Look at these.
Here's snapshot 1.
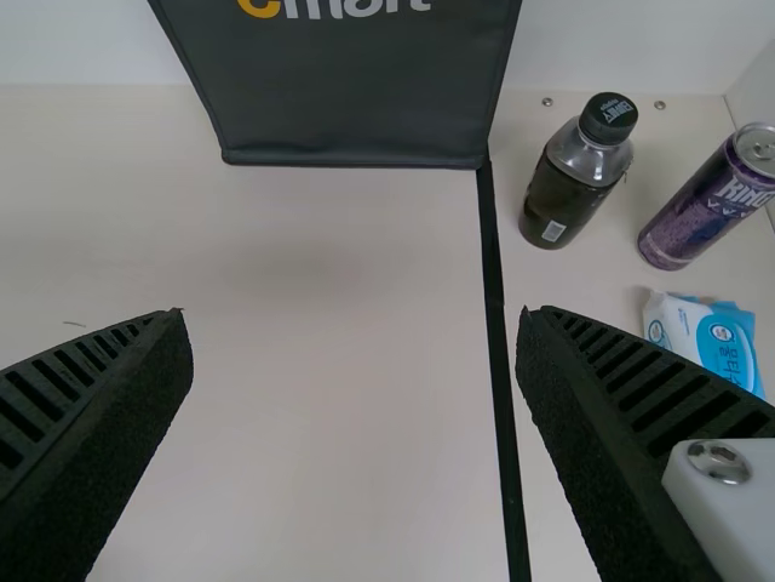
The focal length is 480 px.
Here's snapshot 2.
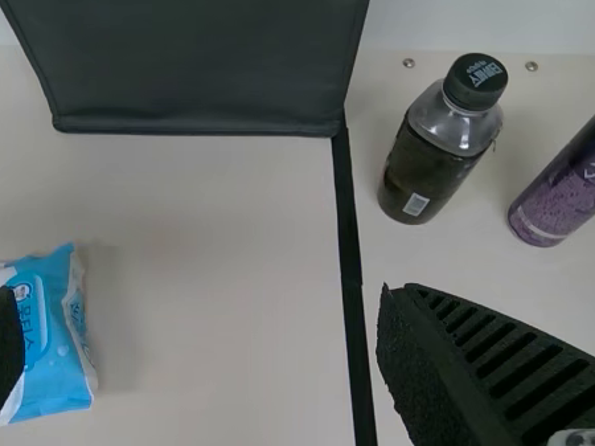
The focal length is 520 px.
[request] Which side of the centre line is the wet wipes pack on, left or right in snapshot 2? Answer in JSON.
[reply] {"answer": "left"}
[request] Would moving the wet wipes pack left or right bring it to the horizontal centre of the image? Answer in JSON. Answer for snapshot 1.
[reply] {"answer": "left"}
